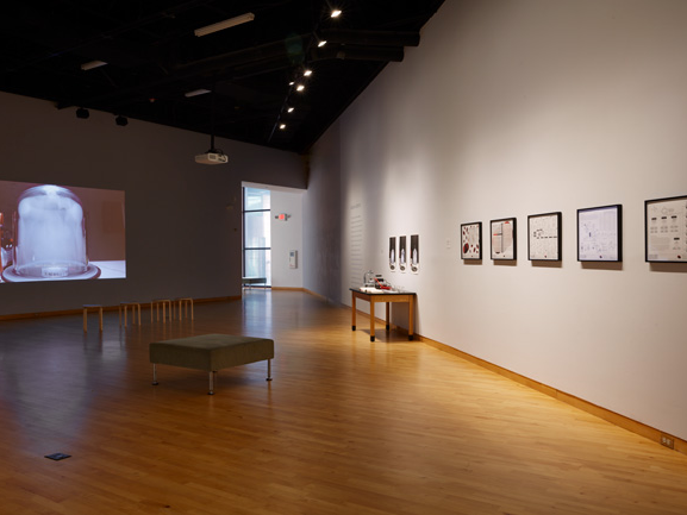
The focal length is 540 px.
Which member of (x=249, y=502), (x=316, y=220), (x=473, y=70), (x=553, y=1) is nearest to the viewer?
(x=249, y=502)

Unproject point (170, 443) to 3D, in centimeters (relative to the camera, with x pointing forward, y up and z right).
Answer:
(397, -139, -129)

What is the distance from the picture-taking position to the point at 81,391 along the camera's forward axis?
5446mm

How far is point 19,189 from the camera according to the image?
11.6 meters

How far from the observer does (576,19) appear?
15.7 ft

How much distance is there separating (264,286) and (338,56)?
14637 mm

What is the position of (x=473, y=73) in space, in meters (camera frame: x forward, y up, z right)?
(6.86, 2.36, 1.66)

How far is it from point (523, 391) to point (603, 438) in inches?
55.5

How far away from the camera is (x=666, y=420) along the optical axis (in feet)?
12.7

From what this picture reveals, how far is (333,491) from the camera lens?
3130 mm

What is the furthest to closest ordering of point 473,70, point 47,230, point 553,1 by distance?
1. point 47,230
2. point 473,70
3. point 553,1

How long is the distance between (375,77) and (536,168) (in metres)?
6.58

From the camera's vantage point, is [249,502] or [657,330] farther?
[657,330]

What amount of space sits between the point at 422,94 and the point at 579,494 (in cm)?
680

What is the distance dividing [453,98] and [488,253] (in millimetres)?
2384

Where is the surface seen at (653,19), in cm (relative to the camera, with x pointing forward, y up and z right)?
(395, 174, 226)

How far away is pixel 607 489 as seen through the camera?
316cm

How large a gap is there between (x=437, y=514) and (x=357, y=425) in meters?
1.60

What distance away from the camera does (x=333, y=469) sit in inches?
137

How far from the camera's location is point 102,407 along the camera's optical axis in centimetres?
489

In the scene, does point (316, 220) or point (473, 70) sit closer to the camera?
point (473, 70)

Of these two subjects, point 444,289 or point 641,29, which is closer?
point 641,29

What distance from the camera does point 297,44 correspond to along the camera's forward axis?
8904 millimetres
